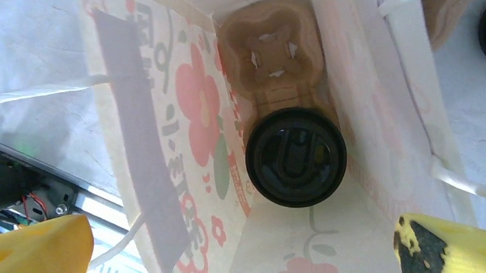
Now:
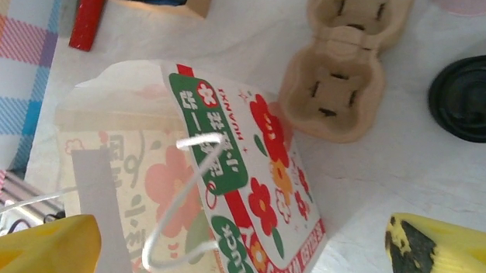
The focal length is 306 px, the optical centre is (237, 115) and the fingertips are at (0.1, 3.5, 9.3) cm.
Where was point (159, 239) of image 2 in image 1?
[194, 168]
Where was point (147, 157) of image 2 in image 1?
[175, 51]
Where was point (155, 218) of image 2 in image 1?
[188, 139]
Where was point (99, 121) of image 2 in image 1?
out of view
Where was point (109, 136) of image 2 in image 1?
[135, 2]
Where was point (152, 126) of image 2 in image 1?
[177, 7]
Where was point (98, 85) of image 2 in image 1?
out of view
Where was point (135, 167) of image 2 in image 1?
[165, 63]
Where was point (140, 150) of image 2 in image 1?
[169, 38]
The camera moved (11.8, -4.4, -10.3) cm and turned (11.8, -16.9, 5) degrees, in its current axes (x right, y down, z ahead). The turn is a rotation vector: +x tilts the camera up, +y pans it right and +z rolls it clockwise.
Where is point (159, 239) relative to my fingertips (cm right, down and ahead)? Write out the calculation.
Same point in image 1: (194, 168)
Lens distortion: small
Without the rotation = (194, 168) rotated by (-11.8, 16.9, -5) degrees = (293, 237)
Shift in x = 293 - 159 = 134 px
Pixels from centre = 293 - 237 = 56 px
Depth = (focal length · move right - pixels from centre · move ahead) / shift = (306 · 11.8 - 56 · (-10.3)) / 134 = (3610.8 - (-576.8)) / 134 = 4187.6 / 134 = 31.3 cm
Right of the camera = (x - centre x) · depth / focal length = (159 - 237) · 31.3 / 306 = -8.0 cm
Down from the camera = (y - centre y) · depth / focal length = (239 - 115) · 31.3 / 306 = 12.7 cm
Offset = (right, down, depth) - fingertips = (-8.0, 12.7, 31.3) - (0.1, 3.5, 9.3) = (-8.1, 9.2, 22.0) cm
Between the fingers? no
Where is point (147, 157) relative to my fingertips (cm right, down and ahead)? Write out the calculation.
Same point in image 1: (175, 51)
Lens distortion: small
Without the rotation = (175, 51) rotated by (-11.8, 16.9, -5) degrees = (264, 117)
Shift in x = 264 - 147 = 117 px
Pixels from centre = 264 - 237 = 27 px
Depth = (focal length · move right - pixels from centre · move ahead) / shift = (306 · 11.8 - 27 · (-10.3)) / 117 = (3610.8 - (-278.1)) / 117 = 3888.9 / 117 = 33.2 cm
Right of the camera = (x - centre x) · depth / focal length = (147 - 237) · 33.2 / 306 = -9.8 cm
Down from the camera = (y - centre y) · depth / focal length = (157 - 115) · 33.2 / 306 = 4.6 cm
Offset = (right, down, depth) - fingertips = (-9.8, 4.6, 33.2) - (0.1, 3.5, 9.3) = (-9.9, 1.1, 23.9) cm
Between the fingers? no
